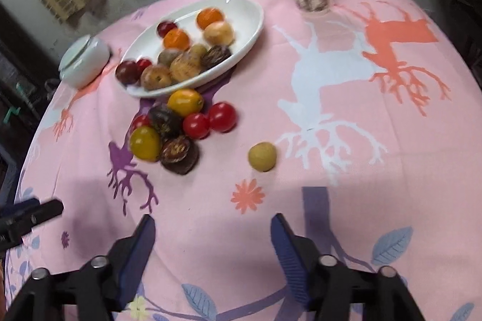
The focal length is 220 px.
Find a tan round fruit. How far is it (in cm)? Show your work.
Position in the image: (262, 156)
Edge pixels: (262, 142), (262, 171)
Size in pixels = 171 - 142 = 29 px
True size ≈ 2.7 cm
Distance = focal length × true size / size in pixels = 220 × 2.7 / 29 = 20.5 cm
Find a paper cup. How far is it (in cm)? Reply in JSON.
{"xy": [309, 2], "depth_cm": 24.2}
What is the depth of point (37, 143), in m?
0.420
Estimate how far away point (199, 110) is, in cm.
24.8
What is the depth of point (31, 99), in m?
1.177
